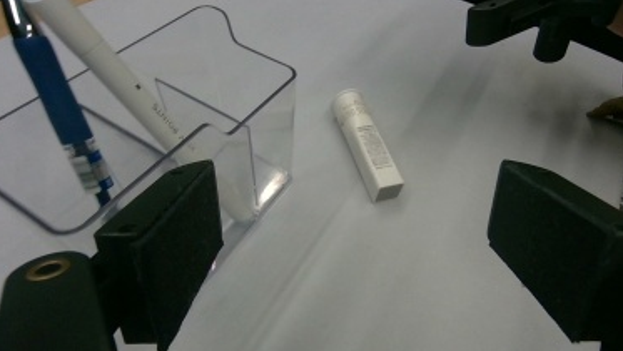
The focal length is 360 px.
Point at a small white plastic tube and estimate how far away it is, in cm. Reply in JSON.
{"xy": [381, 176], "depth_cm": 23.9}
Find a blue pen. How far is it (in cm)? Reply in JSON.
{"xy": [34, 49], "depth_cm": 12.8}
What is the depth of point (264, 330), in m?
0.197
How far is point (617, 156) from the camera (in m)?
0.302
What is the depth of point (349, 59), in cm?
34.2
